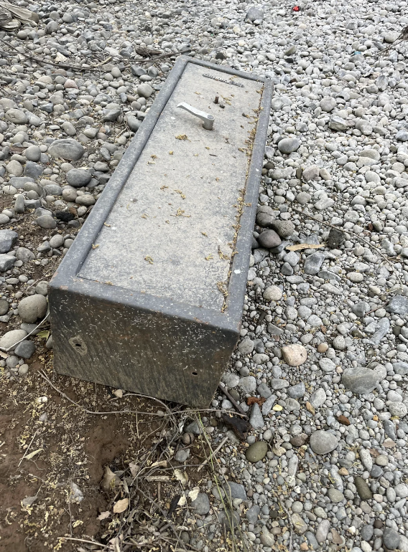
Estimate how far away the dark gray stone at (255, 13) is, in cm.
545.7
